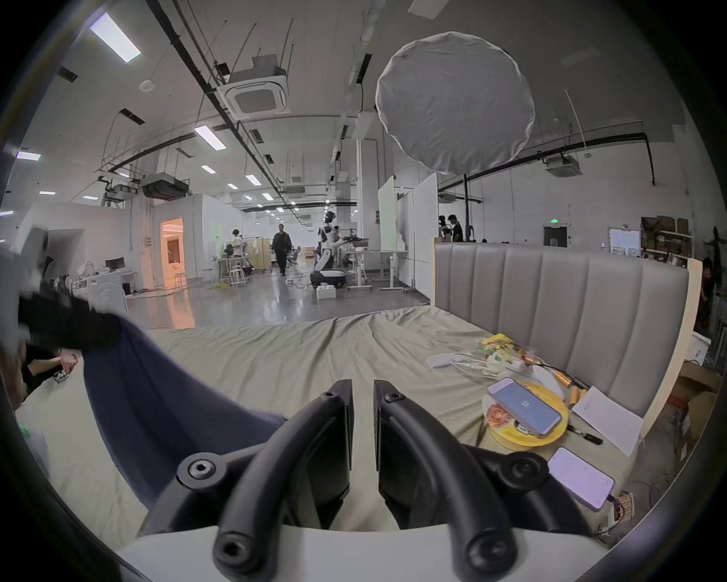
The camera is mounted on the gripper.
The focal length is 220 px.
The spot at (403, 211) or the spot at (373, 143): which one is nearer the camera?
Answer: the spot at (403, 211)
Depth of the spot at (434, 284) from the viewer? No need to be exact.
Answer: 1.1 m
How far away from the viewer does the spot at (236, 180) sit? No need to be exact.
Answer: 6.1 m
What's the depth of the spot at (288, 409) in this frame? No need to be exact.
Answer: 0.4 m
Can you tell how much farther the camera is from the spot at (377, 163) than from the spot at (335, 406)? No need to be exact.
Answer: 5.5 m
